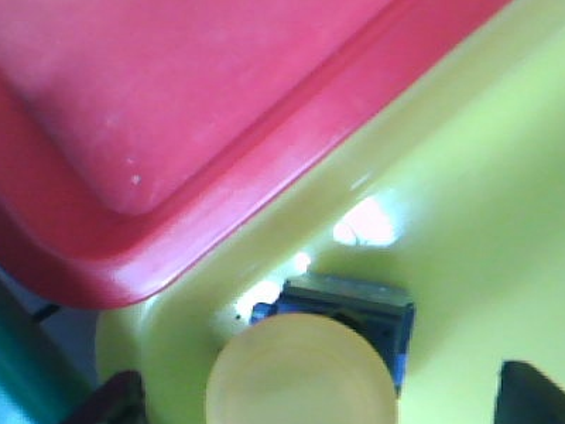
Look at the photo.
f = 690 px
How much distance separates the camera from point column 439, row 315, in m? About 0.203 metres.
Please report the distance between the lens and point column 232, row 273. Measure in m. It's about 0.200 metres away.
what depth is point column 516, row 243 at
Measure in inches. That's 7.8 inches.
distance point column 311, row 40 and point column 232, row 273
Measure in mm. Estimated: 71 millimetres.
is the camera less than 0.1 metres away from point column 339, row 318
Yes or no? no
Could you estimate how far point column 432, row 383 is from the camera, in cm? 20.5 centimetres from the camera.
